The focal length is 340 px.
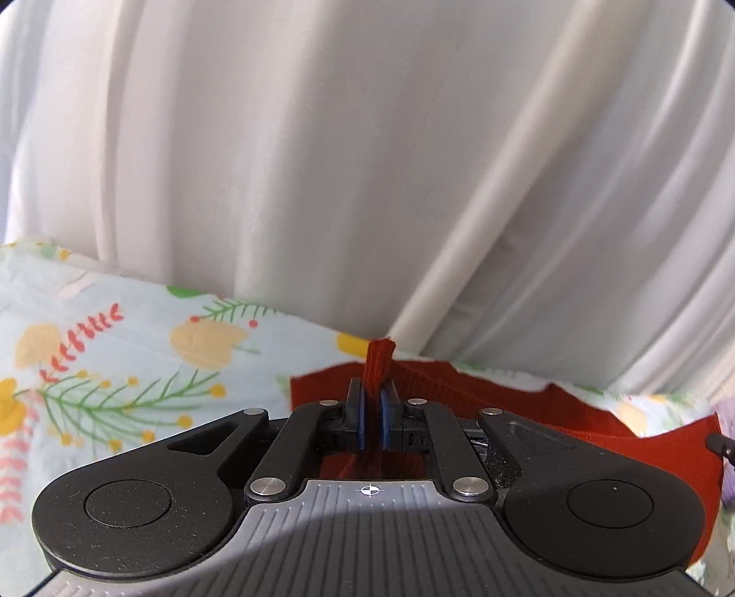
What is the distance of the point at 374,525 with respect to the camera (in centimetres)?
5.1

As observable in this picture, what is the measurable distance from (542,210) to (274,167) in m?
0.278

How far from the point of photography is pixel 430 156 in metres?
0.297

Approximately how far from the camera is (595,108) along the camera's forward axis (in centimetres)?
23.9

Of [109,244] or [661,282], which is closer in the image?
[109,244]

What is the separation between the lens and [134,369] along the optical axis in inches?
10.10

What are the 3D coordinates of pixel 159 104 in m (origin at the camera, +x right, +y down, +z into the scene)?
(-0.201, -0.195, 0.245)

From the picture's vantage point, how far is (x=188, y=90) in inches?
9.55

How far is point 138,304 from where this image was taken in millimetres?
309

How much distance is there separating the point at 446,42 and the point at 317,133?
0.140m

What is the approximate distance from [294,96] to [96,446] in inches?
12.79

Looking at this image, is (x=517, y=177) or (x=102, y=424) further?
(x=517, y=177)

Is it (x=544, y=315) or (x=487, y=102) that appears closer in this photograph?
(x=487, y=102)

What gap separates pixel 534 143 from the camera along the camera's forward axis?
0.250 meters

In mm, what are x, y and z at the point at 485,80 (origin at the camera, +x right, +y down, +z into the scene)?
(102, -199, 244)

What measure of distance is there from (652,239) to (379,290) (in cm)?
37.5

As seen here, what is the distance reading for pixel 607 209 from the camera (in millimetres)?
323
